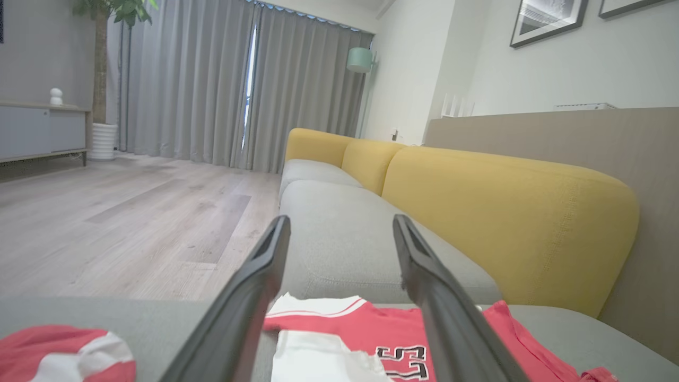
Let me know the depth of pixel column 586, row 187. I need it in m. 0.62 m.
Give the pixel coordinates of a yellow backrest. column 504, row 212
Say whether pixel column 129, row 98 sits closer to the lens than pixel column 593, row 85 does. No.
